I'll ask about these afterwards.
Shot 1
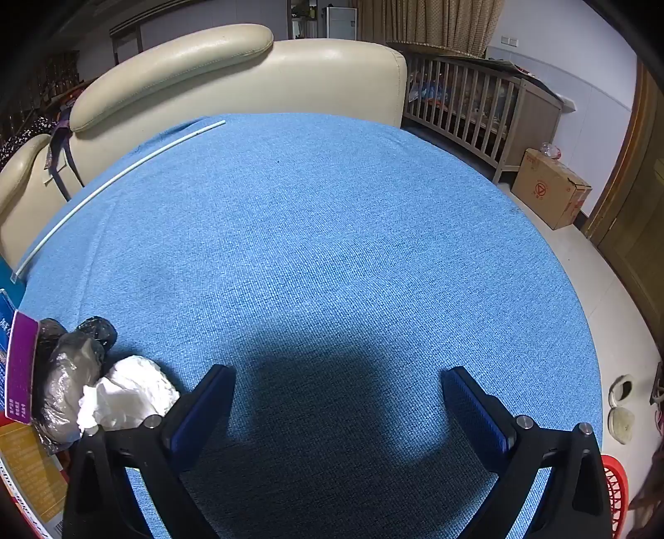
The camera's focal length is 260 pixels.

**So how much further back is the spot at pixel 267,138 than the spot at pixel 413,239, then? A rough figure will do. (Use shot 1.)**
14 centimeters, approximately.

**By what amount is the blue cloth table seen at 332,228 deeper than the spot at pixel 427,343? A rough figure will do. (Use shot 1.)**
Approximately 5 centimeters.

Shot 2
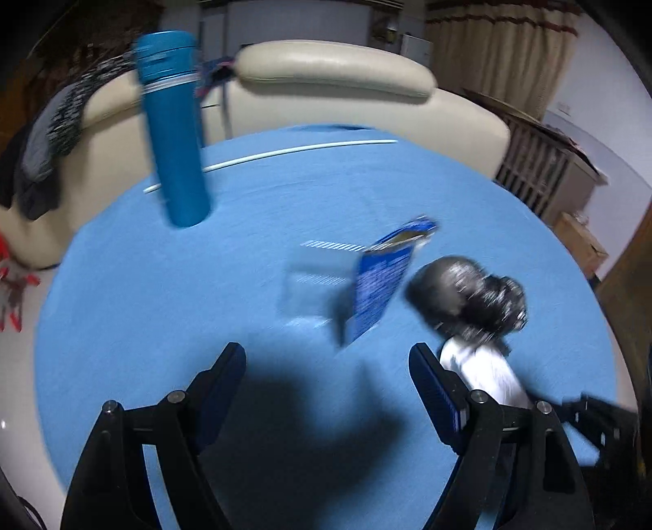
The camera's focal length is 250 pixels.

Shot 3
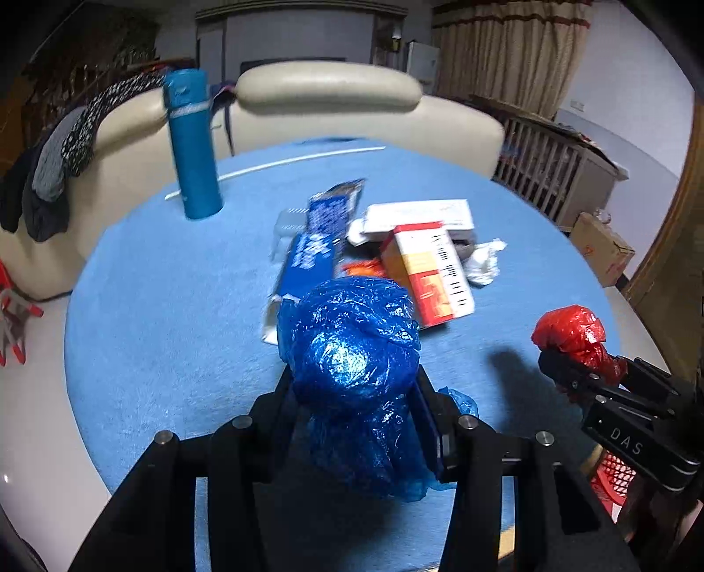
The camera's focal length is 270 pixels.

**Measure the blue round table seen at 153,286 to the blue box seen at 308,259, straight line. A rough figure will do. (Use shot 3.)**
I get 20 centimeters.

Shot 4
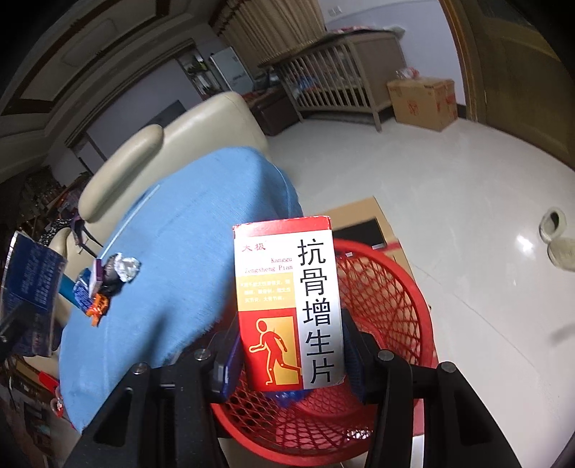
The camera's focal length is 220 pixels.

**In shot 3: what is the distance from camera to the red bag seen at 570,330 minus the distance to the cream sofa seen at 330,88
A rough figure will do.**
Roughly -41 centimeters.

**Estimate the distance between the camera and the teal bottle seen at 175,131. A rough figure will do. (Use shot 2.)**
Close to 18 centimeters.

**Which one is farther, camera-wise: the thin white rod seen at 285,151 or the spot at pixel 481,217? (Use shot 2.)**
The thin white rod seen at 285,151 is further.

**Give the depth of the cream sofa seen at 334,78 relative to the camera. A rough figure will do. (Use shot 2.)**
About 44 centimeters from the camera.

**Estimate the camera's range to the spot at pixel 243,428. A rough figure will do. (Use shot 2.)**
Estimated at 13 centimeters.

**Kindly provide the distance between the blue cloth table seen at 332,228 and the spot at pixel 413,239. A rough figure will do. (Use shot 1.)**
Straight line: 6 centimeters.

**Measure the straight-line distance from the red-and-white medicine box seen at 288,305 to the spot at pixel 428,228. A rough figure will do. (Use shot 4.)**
About 95 centimeters, straight-line.

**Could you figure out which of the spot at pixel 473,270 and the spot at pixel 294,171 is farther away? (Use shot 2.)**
The spot at pixel 294,171 is deeper.

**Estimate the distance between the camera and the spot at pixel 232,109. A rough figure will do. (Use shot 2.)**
49 centimeters, roughly.

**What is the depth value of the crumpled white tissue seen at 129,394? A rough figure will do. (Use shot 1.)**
Looks like 8 centimeters.

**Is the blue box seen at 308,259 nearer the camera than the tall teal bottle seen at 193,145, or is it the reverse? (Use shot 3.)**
It's the blue box.

